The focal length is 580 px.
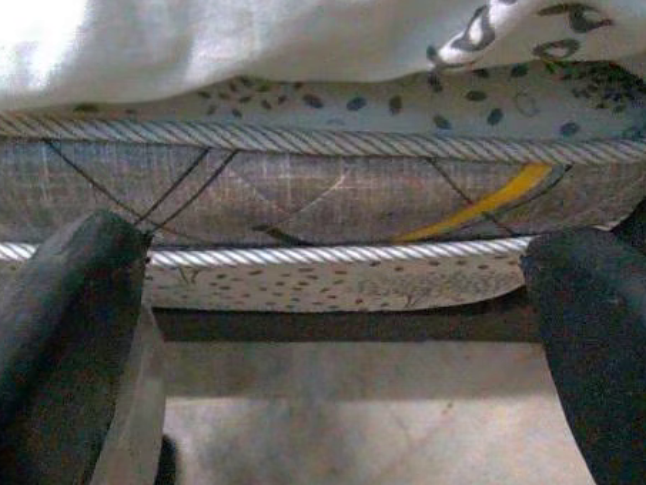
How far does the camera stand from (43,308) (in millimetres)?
66

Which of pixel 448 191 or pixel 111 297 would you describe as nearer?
pixel 111 297

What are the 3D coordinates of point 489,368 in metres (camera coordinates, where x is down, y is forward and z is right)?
(0.133, 0.636, 0.176)

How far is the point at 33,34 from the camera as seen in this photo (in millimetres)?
156

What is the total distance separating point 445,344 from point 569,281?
56.2cm

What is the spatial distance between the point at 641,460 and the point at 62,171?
0.676 feet

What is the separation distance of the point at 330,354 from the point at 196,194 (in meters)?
0.416

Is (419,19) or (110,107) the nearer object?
(419,19)

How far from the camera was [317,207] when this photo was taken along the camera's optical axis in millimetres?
246

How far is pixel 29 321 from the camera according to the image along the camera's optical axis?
6.4 cm

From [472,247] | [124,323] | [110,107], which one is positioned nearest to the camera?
[124,323]

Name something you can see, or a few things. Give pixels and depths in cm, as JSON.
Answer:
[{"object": "floor", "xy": [347, 481], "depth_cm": 58.7}]

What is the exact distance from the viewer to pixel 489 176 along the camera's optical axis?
246mm

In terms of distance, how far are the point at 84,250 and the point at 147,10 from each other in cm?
10.0

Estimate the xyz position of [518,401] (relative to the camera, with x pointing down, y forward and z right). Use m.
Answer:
(0.166, 0.631, 0.203)

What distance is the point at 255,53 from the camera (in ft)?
0.545

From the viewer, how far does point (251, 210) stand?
243 millimetres

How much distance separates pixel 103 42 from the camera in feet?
0.521
